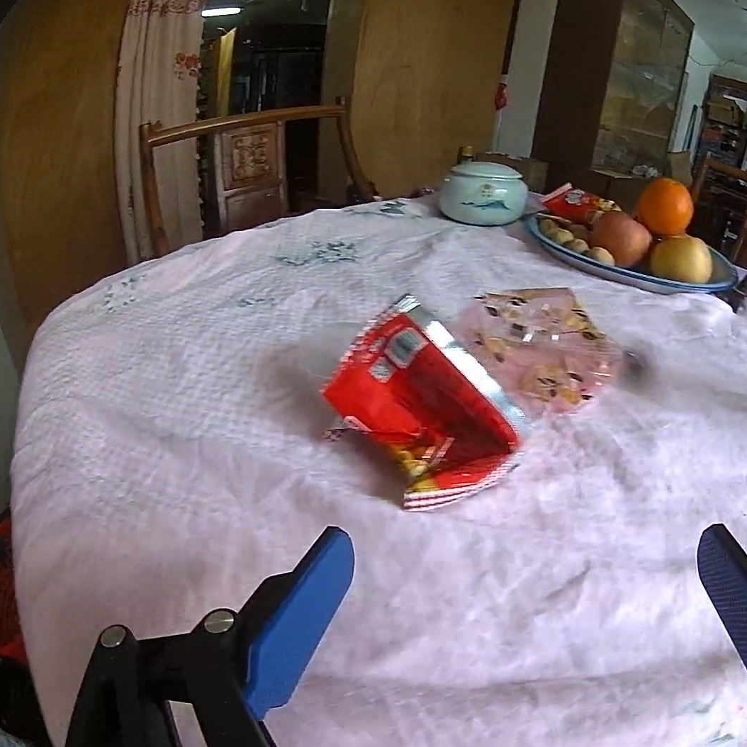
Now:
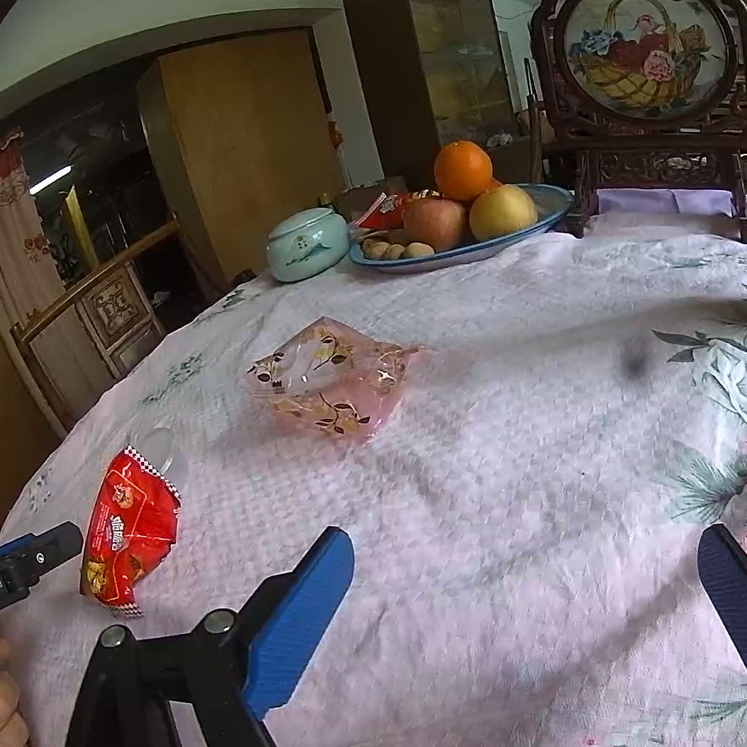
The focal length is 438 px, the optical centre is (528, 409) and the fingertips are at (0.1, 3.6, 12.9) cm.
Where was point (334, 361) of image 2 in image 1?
[583, 334]
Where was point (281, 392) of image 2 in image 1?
[515, 335]
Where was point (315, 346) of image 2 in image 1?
[565, 312]
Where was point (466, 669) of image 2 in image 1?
[644, 636]
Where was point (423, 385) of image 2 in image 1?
[618, 387]
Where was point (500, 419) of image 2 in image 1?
[686, 445]
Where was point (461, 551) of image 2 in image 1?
[651, 539]
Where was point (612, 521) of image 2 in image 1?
out of view
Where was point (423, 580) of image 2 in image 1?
[620, 553]
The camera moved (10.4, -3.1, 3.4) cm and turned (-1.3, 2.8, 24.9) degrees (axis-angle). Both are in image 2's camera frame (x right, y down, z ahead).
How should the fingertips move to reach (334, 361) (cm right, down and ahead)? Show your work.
Match in image 1: (583, 334)
Lens distortion: too large to triangulate
Depth ≈ 22.2 cm
Right of the camera ≈ -10.6 cm
Down from the camera ≈ -2.6 cm
Offset = (right, down, depth) - fingertips = (-10.6, -2.6, 22.2) - (0.1, 3.6, 12.9) = (-10.7, -6.2, 9.3) cm
Is that point where the fingertips would close? no
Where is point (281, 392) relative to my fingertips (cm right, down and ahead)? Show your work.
Match in image 1: (515, 335)
Lens distortion: too large to triangulate
Depth ≈ 22.0 cm
Right of the camera ≈ -14.0 cm
Down from the camera ≈ -0.9 cm
Offset = (right, down, depth) - fingertips = (-14.0, -0.9, 22.0) - (0.1, 3.6, 12.9) = (-14.1, -4.5, 9.1) cm
Is that point where the fingertips would close? no
